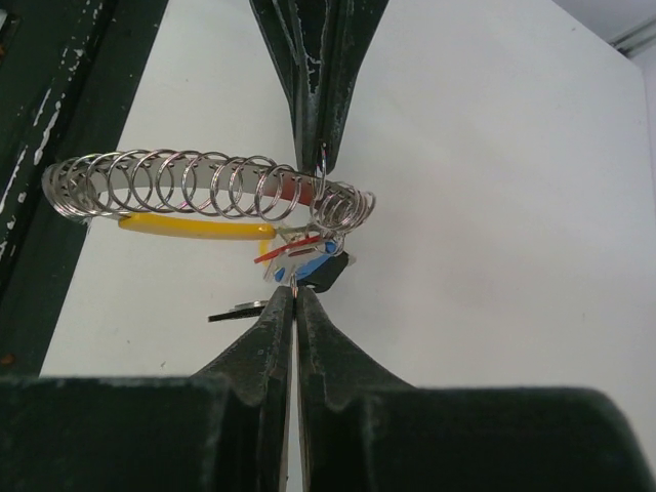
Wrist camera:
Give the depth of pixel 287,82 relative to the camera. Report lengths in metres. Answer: 0.172 metres
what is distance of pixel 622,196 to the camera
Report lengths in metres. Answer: 0.625 metres
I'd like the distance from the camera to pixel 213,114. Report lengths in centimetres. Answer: 33.9 centimetres
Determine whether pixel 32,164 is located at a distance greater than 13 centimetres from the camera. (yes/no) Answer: Yes
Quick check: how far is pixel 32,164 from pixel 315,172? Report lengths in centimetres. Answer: 20.5 centimetres
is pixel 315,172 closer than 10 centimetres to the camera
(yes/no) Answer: No
